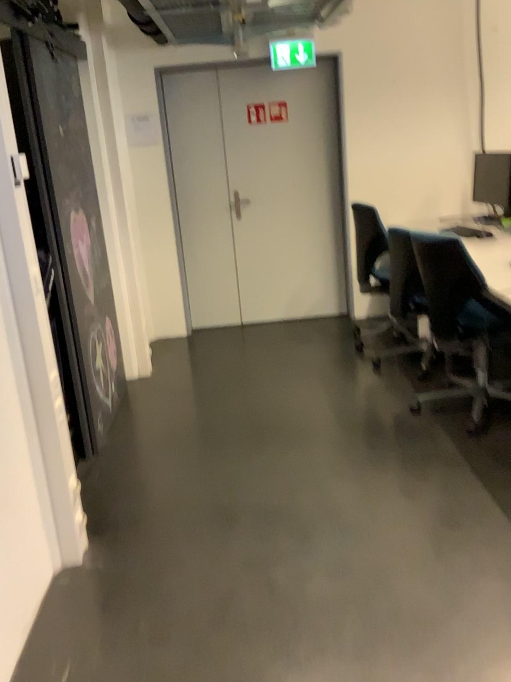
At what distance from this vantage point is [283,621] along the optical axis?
2.35 metres

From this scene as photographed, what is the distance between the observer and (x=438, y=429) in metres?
3.67

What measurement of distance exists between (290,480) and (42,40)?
2630 mm

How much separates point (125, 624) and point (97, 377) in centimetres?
198

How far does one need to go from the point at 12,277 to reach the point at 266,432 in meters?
1.72

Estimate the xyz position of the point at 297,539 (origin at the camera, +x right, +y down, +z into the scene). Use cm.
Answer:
(16, 76, 281)

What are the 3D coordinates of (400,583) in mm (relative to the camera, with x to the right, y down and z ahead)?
(491, 822, 2483)

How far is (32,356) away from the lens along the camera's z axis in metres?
2.64

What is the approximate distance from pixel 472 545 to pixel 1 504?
1634 mm

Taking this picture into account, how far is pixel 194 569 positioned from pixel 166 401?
1773mm

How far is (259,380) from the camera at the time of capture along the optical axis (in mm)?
4572

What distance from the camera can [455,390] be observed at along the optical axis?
3.95m

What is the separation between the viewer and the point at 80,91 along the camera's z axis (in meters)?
4.12

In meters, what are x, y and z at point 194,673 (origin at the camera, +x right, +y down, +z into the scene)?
(-0.18, 0.98, 2.16)

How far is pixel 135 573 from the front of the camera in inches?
106

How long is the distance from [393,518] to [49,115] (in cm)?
267

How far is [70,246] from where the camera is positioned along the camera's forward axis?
150 inches

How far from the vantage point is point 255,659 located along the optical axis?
7.20 ft
